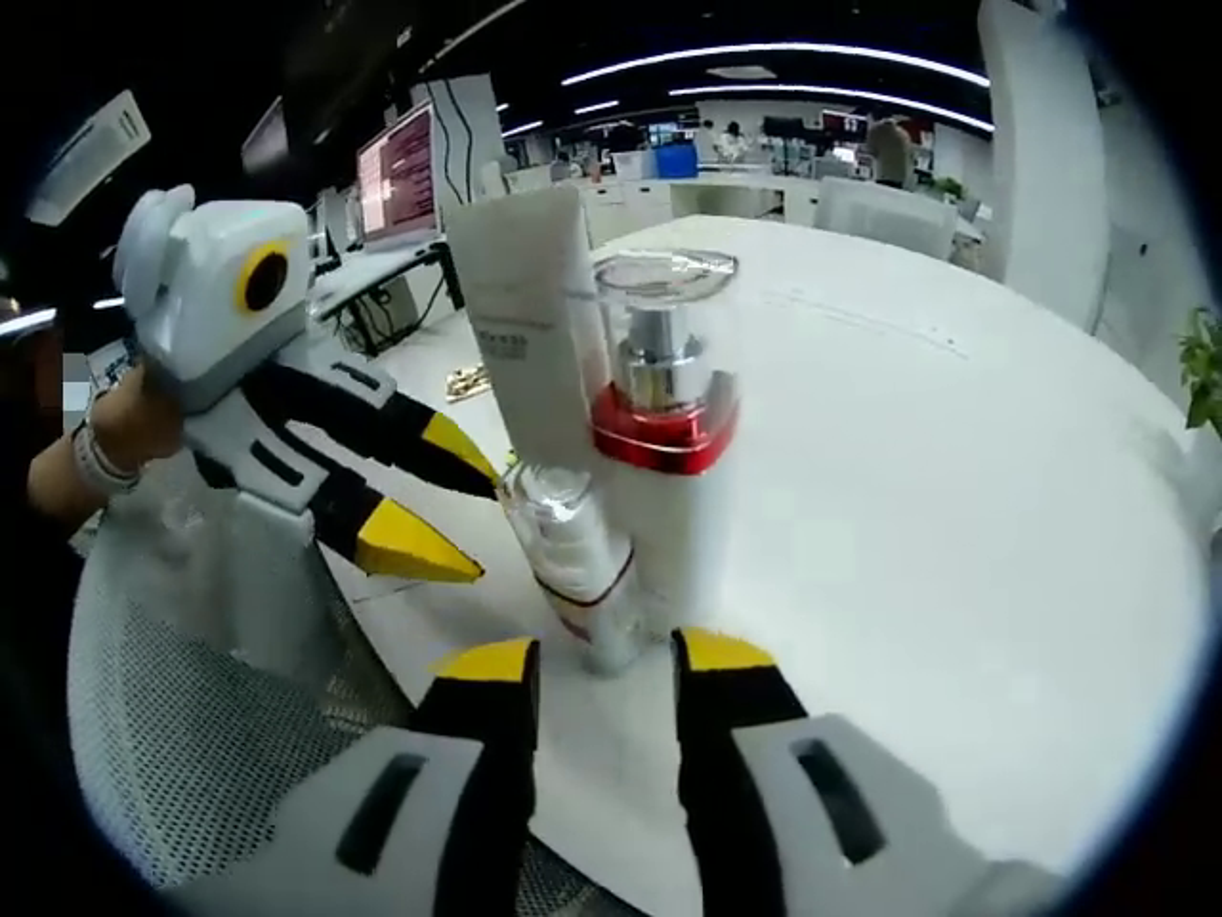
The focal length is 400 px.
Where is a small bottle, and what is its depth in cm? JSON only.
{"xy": [579, 558], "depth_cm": 10.8}
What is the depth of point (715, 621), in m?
0.184
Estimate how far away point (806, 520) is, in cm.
21.7
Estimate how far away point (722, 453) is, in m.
0.107
